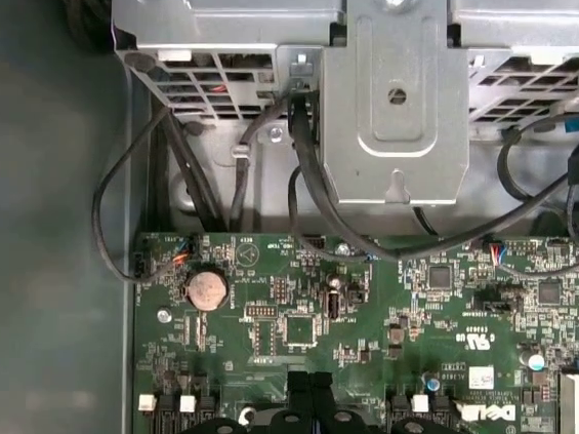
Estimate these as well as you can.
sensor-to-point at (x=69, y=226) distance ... 158mm
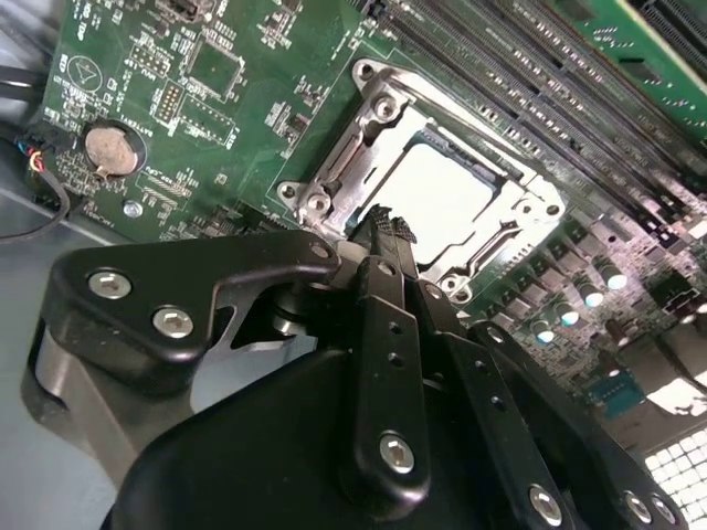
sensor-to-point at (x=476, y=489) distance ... 70mm
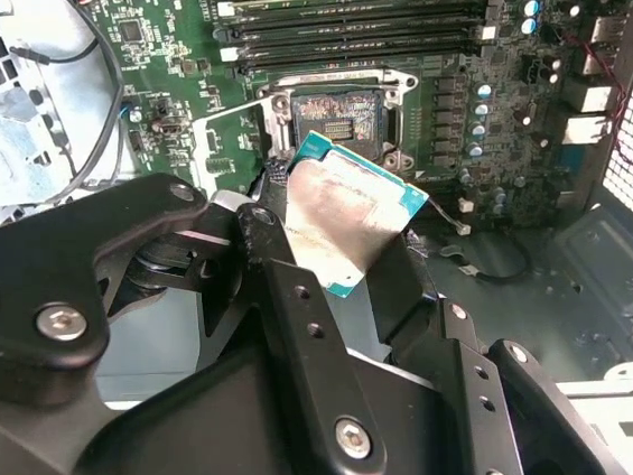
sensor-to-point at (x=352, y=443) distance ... 61mm
